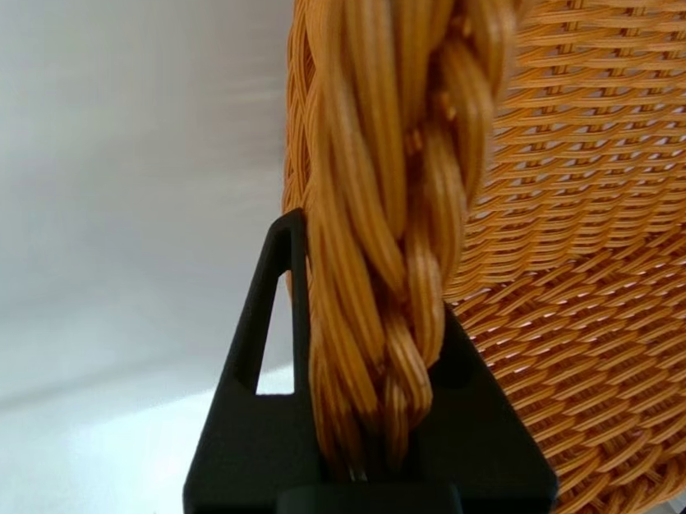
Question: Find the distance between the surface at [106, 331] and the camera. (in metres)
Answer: It's roughly 0.203 m from the lens.

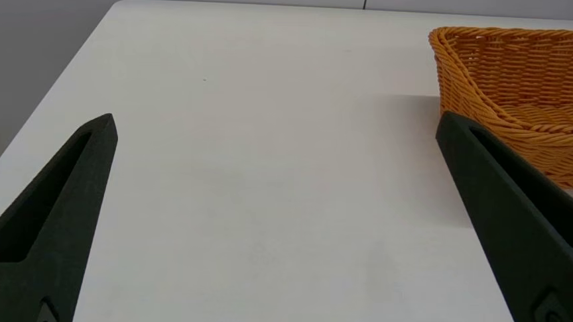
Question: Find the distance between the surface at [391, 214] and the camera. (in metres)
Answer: It's roughly 0.393 m from the lens.

